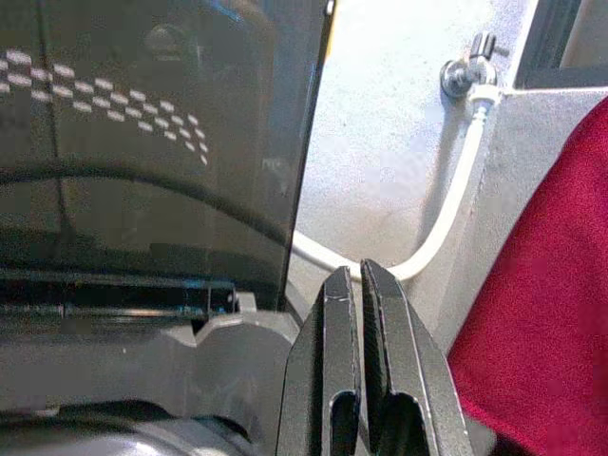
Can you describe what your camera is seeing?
My gripper is in front of a grey machine with a raised dark see-through lid, with a white hose running from a wall tap behind it and a dark red cloth on the right.
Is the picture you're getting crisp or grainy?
Somewhat grainy.
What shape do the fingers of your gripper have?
They are long and taper towards narrow tips.
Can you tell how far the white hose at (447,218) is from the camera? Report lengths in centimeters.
Somewhere near 58.6 cm.
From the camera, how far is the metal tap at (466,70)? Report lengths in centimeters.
The camera is 61.5 cm from the metal tap at (466,70).
